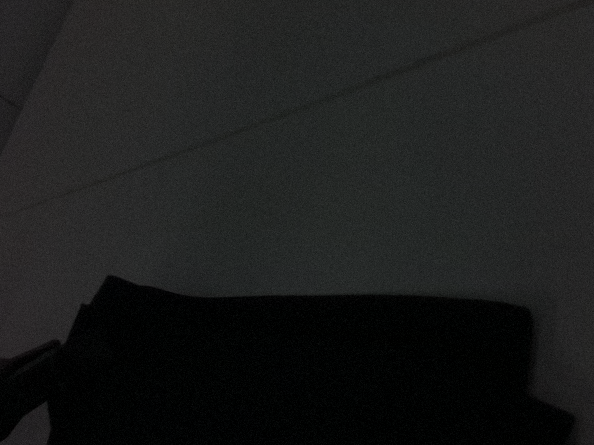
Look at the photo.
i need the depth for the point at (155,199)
Roughly 47.9 centimeters.
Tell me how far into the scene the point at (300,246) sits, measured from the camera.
Roughly 34.8 centimeters.
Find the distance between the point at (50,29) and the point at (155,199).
Roughly 53.8 centimeters.
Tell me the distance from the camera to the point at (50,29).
Roughly 89.3 centimeters.
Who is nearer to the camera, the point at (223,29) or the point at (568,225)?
The point at (568,225).
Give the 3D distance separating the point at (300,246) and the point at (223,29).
Roughly 27.0 centimeters.
